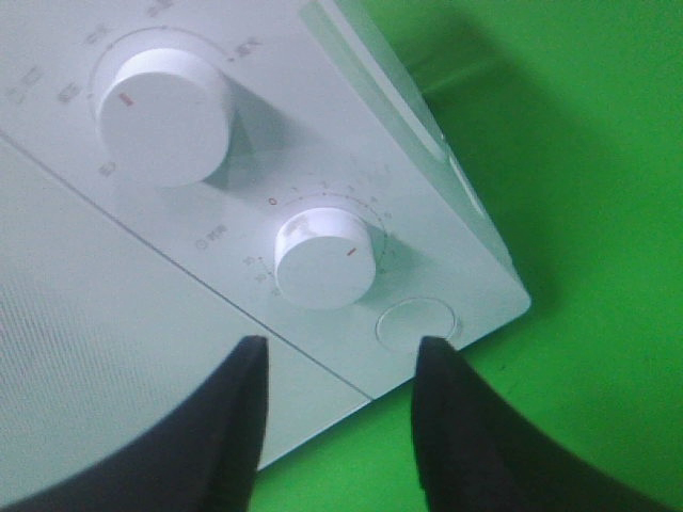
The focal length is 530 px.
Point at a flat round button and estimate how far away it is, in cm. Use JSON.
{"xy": [415, 322], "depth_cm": 23.1}
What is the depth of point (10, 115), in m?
0.162
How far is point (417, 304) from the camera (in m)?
0.225
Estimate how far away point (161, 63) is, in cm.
15.3
